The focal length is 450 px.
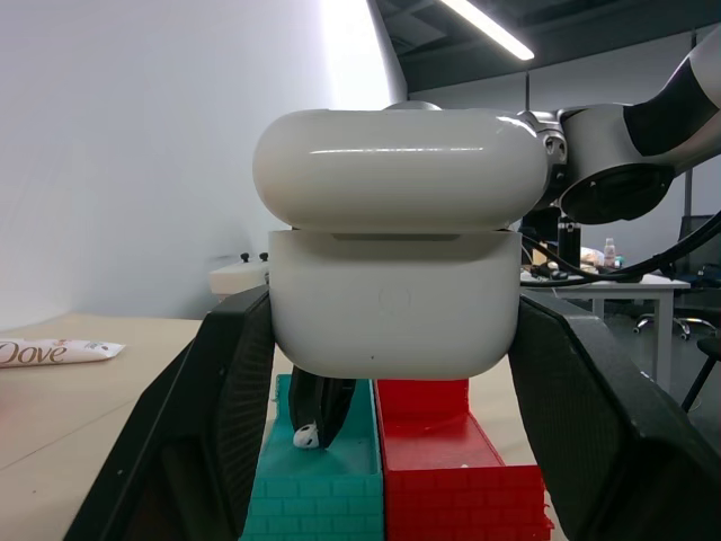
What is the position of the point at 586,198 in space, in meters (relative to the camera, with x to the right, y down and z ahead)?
(0.163, -0.053, 0.315)

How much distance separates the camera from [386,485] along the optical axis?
0.179m

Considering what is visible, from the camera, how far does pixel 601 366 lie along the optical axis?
6.3 centimetres

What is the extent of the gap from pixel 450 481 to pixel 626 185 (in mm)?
239

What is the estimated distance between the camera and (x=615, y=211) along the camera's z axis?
317 millimetres

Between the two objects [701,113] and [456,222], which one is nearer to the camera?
[456,222]

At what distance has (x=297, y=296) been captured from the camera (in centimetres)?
8.6

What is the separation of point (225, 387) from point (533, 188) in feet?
0.189

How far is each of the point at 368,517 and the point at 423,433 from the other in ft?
0.419

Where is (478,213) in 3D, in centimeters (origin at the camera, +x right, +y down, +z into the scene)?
(2.0, -1.0, 7.3)

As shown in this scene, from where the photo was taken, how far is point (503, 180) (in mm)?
70

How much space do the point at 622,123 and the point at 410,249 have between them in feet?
0.944

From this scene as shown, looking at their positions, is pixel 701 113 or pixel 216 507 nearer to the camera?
pixel 216 507

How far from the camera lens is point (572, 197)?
31.8cm

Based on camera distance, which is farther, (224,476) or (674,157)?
(674,157)

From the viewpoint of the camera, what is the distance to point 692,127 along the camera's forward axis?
0.267 m

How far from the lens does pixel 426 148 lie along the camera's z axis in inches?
2.75

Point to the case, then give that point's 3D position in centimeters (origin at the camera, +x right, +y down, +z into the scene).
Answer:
(394,272), at (0.7, 0.0, 8.3)
